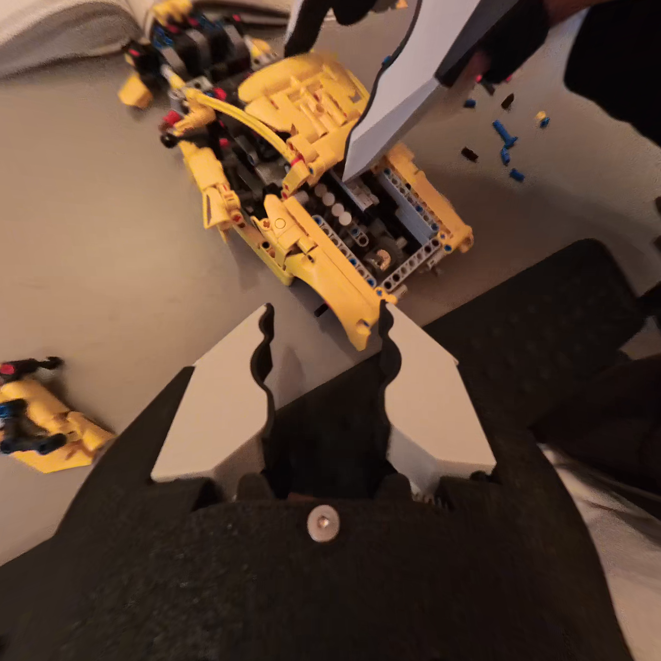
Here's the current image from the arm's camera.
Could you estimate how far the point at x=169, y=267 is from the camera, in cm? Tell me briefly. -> The z-distance from the camera to the point at x=169, y=267 is 17.9 centimetres.
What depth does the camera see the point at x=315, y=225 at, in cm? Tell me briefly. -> The camera sees the point at x=315, y=225 at a depth of 15.7 centimetres.
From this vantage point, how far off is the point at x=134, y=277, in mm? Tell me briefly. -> The camera sees the point at x=134, y=277 at a depth of 172 millimetres.
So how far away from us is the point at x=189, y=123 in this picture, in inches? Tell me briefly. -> The distance from the camera to the point at x=189, y=123 is 6.1 inches.
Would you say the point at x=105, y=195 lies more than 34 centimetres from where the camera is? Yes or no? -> No
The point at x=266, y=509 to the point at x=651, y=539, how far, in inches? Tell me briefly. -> The distance from the point at x=266, y=509 to the point at x=651, y=539 is 10.1 inches.
